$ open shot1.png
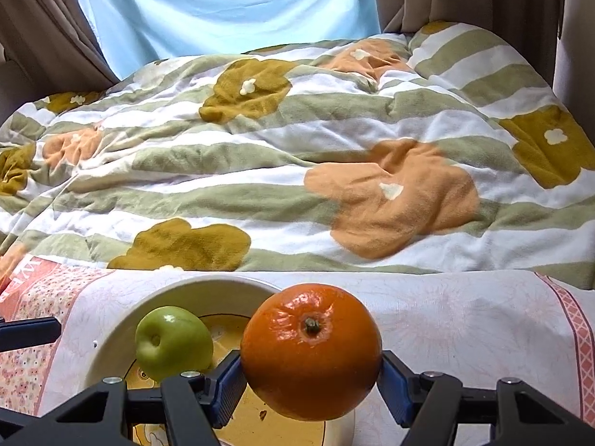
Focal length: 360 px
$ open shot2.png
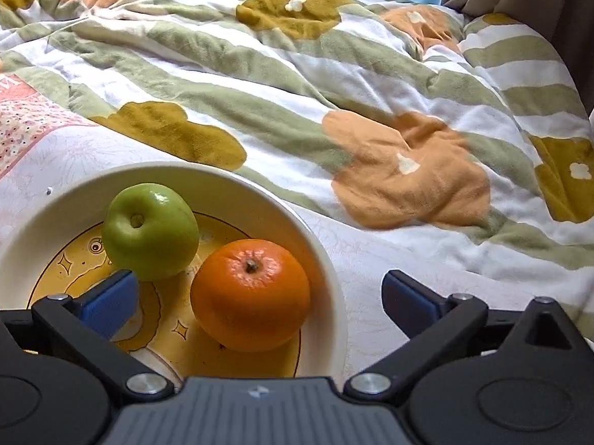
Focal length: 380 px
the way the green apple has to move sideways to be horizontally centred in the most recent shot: right.
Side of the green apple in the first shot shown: left.
